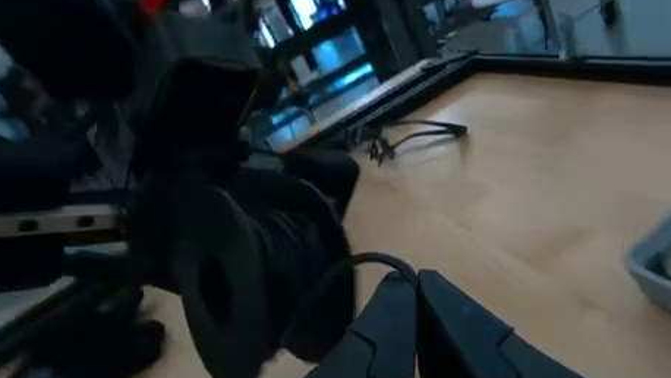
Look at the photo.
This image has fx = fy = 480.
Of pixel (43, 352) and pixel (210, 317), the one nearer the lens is pixel (210, 317).
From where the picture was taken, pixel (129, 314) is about 43.9 cm away.
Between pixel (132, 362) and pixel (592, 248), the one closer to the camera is pixel (592, 248).
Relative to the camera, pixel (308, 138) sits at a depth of 64.0 cm.
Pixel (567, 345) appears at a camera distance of 22.0 cm.
